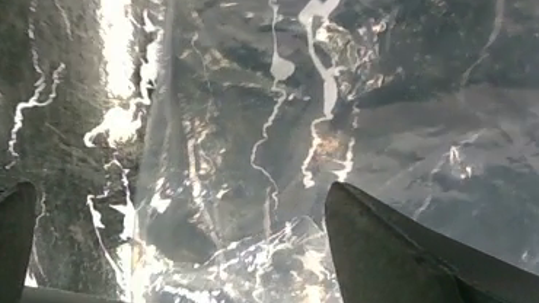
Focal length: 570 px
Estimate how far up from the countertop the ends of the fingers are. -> 3.7 cm
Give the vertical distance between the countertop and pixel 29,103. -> 0.0 cm
